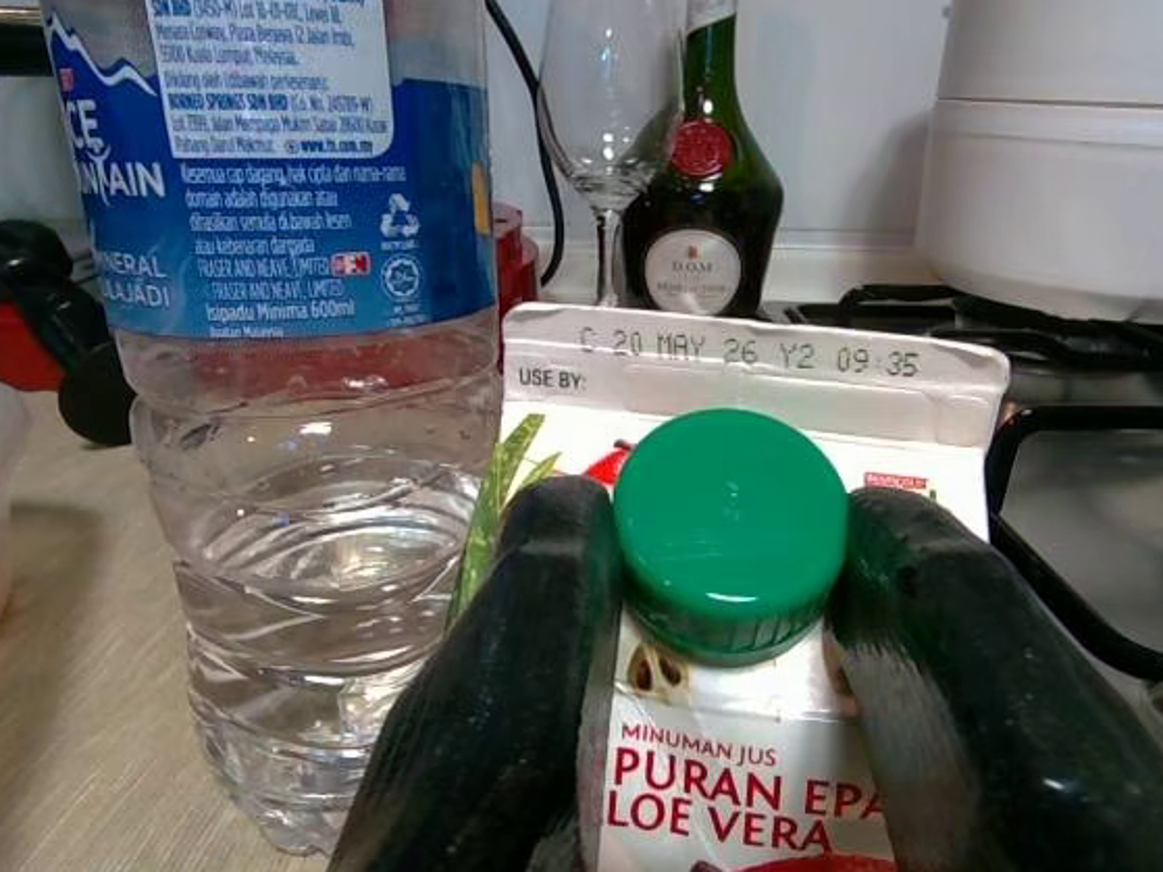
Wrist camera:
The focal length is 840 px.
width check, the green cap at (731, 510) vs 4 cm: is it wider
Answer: no
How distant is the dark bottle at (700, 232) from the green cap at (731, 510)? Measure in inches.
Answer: 15
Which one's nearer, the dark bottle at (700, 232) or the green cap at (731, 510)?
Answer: green cap
